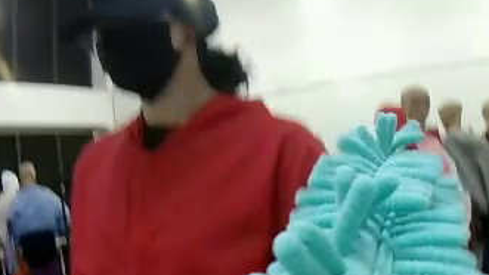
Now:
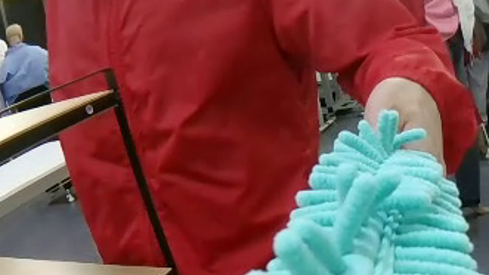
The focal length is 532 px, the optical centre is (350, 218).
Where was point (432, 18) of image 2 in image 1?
hidden
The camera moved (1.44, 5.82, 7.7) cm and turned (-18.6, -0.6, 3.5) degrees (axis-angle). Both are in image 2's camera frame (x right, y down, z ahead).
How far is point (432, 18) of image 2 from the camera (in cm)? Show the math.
Same point in image 1: hidden, so can't triangulate
Depth by eye ≈ 209.1 cm
